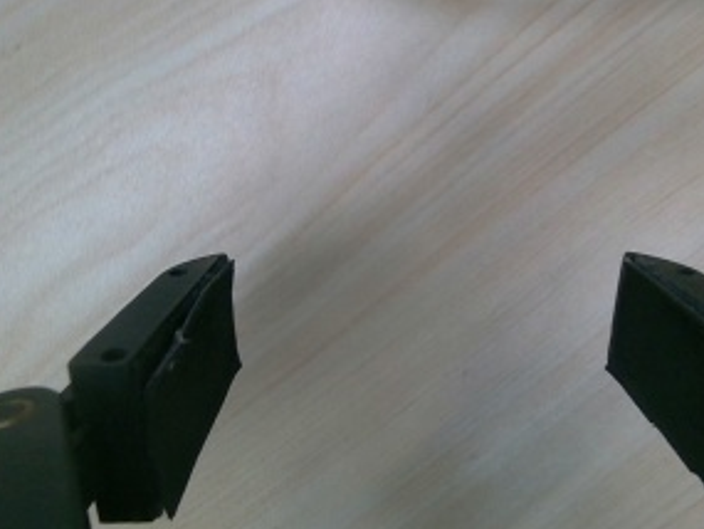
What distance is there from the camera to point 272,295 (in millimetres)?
138

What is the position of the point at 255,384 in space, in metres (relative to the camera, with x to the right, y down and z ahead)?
(-0.025, 0.031, 0.140)

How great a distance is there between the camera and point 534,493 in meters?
0.155

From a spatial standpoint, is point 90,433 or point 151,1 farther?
point 151,1

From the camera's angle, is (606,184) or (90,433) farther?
(606,184)

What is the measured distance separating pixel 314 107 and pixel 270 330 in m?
0.057

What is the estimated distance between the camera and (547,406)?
5.97 inches

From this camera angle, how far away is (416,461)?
0.489 ft

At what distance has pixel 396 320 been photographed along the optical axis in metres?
0.143

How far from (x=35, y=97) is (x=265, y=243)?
62 mm

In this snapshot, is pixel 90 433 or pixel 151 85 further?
pixel 151 85

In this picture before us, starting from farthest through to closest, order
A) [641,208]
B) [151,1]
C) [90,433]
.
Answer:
[641,208], [151,1], [90,433]

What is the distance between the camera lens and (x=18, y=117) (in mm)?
126

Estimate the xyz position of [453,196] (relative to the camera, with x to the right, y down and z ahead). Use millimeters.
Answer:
(27, -18, 140)

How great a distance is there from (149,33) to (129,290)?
6.2 centimetres

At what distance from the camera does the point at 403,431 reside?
14.7 centimetres

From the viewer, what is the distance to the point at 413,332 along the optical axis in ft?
0.472

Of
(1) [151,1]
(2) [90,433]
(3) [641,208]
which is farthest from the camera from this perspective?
(3) [641,208]

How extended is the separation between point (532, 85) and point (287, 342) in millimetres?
93

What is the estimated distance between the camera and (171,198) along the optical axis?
132mm

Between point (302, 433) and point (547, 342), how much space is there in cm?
7.2

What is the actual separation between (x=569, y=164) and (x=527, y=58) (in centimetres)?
3.0

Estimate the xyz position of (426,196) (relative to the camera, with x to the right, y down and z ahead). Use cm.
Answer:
(2.0, -1.8, 13.9)
